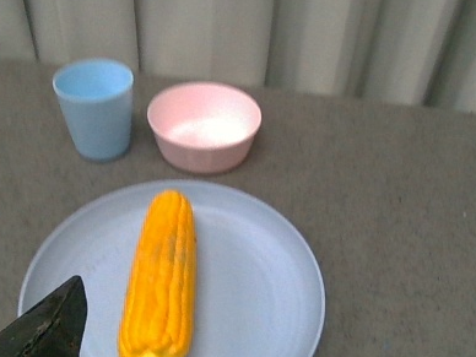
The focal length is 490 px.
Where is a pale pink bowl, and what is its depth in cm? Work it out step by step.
Position in the image: (205, 124)
Edges: (152, 128), (258, 128)
Span in the image = 258 - 152 = 106 px
Physical span: about 11.2 cm
Depth = focal length * physical span / span in the image = 490 * 11.2 / 106 = 51.8 cm
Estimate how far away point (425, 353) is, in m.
0.367
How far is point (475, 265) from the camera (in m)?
0.437
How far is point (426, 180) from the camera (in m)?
0.524
